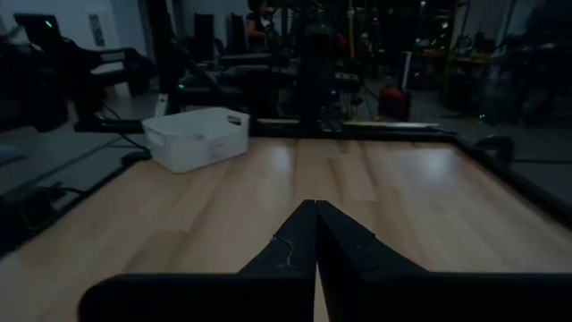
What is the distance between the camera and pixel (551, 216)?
About 0.431 m.
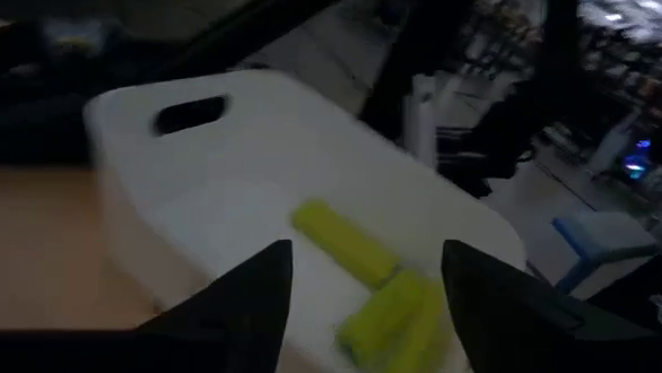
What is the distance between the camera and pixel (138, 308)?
About 0.172 m.
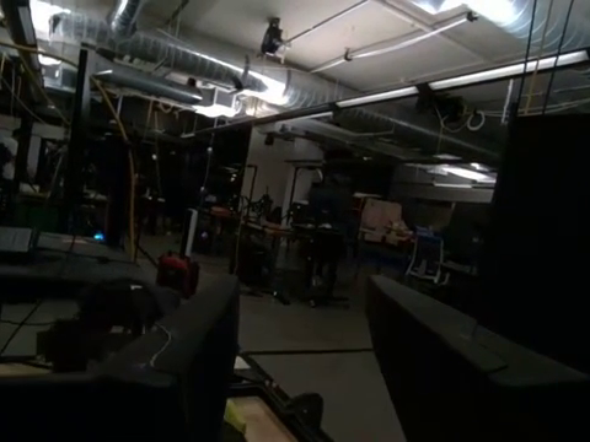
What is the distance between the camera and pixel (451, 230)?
About 3.386 m.
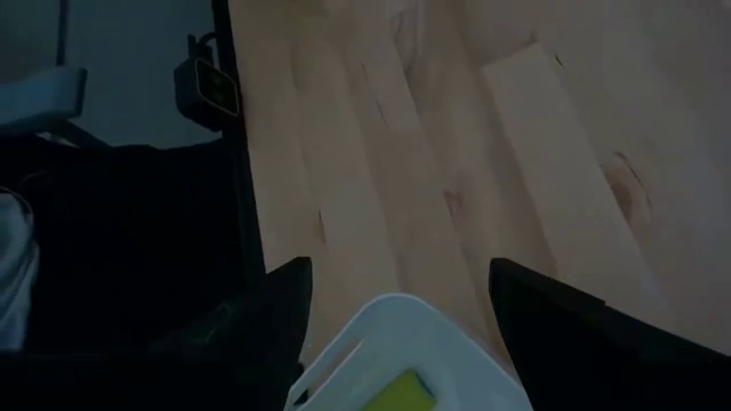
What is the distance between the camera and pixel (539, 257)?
About 0.222 m.
